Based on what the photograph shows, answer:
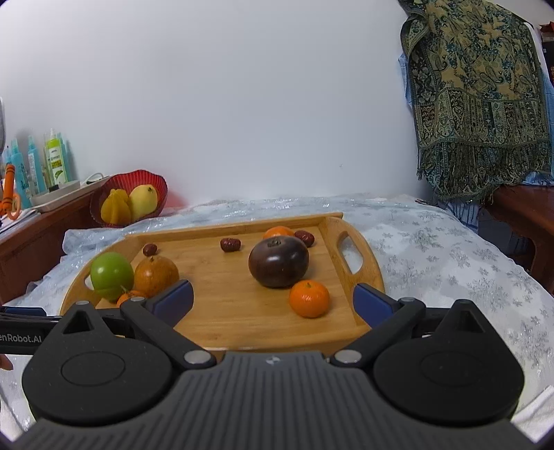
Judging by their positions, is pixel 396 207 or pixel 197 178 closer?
pixel 396 207

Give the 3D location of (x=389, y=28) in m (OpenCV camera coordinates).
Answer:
(0.330, -0.556, 0.530)

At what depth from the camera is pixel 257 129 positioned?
66.9cm

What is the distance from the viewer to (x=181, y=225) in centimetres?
50.8

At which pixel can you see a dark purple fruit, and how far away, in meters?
(279, 262), 0.260 meters

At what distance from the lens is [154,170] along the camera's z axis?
28.30 inches

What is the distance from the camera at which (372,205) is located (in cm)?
53.0

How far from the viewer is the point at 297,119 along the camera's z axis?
0.654m

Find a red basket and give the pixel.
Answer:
(130,197)

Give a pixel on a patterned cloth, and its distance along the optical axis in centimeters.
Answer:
(478, 104), 49.0 centimeters

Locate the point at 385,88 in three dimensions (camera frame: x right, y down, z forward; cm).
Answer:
(31.0, -37.3, 60.5)

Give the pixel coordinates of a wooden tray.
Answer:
(225, 312)

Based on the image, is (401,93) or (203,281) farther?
(401,93)

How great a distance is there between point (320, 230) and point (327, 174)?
0.352 metres

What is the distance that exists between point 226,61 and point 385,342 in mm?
731

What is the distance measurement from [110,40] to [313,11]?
0.641 meters

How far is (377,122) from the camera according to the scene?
25.31 inches

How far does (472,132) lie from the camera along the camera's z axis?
1.667ft

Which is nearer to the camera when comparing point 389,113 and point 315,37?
point 315,37

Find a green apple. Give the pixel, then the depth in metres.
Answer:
[112,275], 0.248 metres

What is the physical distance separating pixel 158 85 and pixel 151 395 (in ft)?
2.594

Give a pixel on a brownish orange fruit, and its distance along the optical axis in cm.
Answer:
(156, 275), 25.2 cm

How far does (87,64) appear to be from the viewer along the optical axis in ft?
1.896
